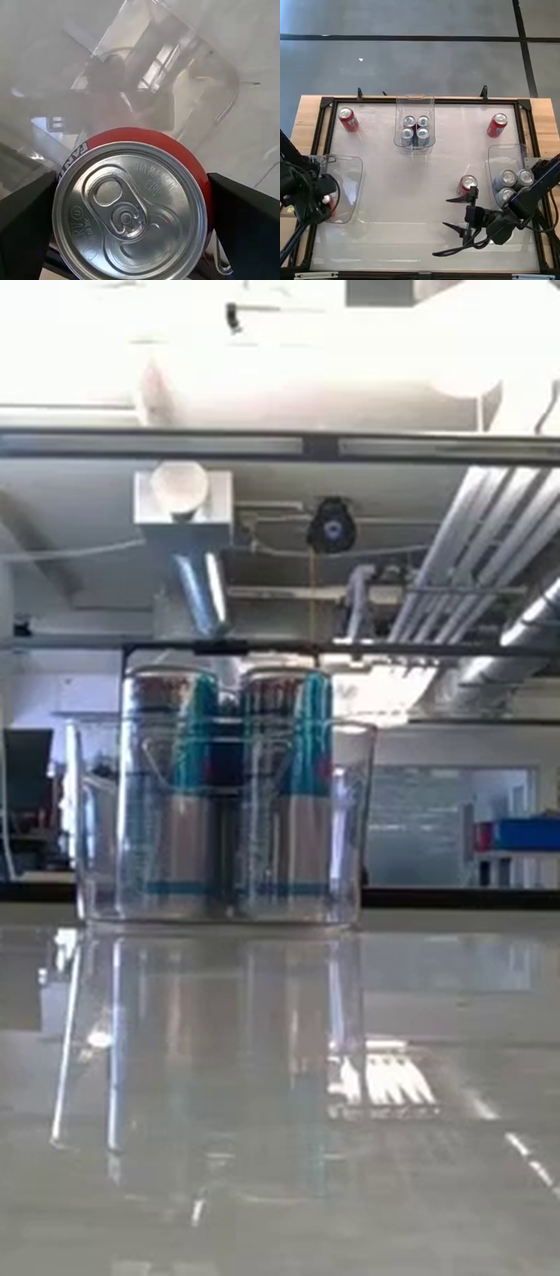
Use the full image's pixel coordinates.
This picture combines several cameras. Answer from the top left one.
How far is the red can at 131,210 displaced sideways from the gripper fingers? A rough figure will do.
Answer:
Left: 4 mm.
